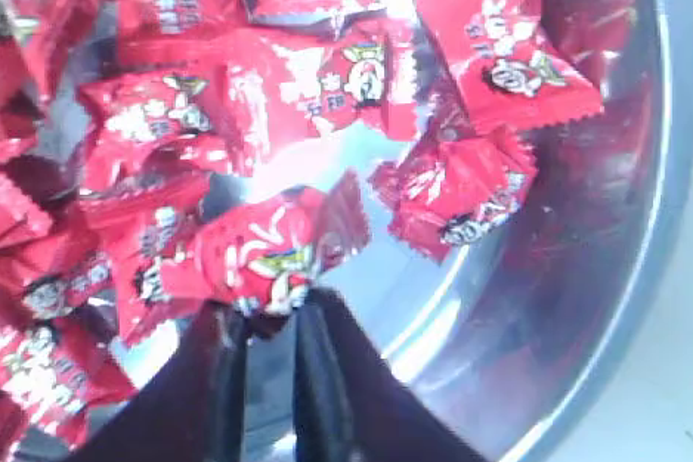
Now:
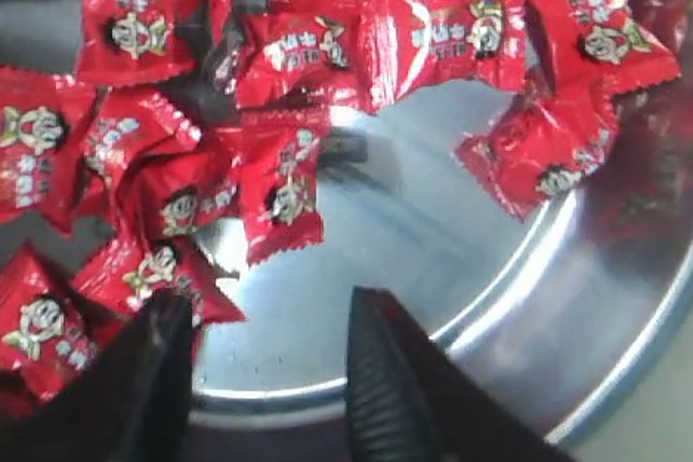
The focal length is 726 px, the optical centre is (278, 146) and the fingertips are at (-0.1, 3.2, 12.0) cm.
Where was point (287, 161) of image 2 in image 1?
[150, 243]
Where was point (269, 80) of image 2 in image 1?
[118, 156]
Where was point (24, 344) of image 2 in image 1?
out of view
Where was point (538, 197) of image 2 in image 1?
[448, 245]
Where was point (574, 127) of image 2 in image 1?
[480, 174]
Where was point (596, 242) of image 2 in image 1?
[519, 286]
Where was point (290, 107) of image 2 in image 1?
[150, 179]
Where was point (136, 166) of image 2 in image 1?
out of view
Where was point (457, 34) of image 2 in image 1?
[331, 85]
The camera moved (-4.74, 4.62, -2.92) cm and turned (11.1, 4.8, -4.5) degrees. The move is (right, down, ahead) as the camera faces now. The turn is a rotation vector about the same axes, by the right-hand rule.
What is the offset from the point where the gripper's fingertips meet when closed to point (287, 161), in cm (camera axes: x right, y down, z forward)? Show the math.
In image 1: (150, 243)
Lens distortion: small
With the camera's turn undone = (150, 243) rotated by (-11.1, -4.8, 4.5) degrees = (65, 381)
Parallax in x = 65 - 287 = -222 px
Pixels from centre = 65 - 278 = -213 px
Depth = (focal length * move right - pixels from centre * move ahead) / parallax = (726 * (-4.74) - (-213) * (-2.92)) / (-222) = (-3441.24 - 621.96) / (-222) = -4063.2 / (-222) = 18.3 cm
Right of the camera = (x - centre x) * depth / focal length = (287 - 278) * 18.3 / 726 = 0.2 cm
Down from the camera = (y - centre y) * depth / focal length = (161 - 146) * 18.3 / 726 = 0.4 cm
Offset = (right, down, depth) - fingertips = (0.2, 0.4, 18.3) - (-0.1, 3.2, 12.0) = (0.3, -2.8, 6.3) cm
Would the fingertips close on that exact spot? no
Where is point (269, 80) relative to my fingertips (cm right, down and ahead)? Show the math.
In image 1: (118, 156)
Lens distortion: small
With the camera's turn undone = (118, 156) rotated by (-11.1, -4.8, 4.5) degrees = (43, 285)
Parallax in x = 43 - 269 = -226 px
Pixels from centre = 43 - 278 = -235 px
Depth = (focal length * move right - pixels from centre * move ahead) / parallax = (726 * (-4.74) - (-235) * (-2.92)) / (-226) = (-3441.24 - 686.2) / (-226) = -4127.44 / (-226) = 18.3 cm
Right of the camera = (x - centre x) * depth / focal length = (269 - 278) * 18.3 / 726 = -0.2 cm
Down from the camera = (y - centre y) * depth / focal length = (80 - 146) * 18.3 / 726 = -1.7 cm
Offset = (right, down, depth) - fingertips = (-0.2, -1.7, 18.3) - (-0.1, 3.2, 12.0) = (-0.1, -4.9, 6.3) cm
Would the fingertips close on that exact spot? no
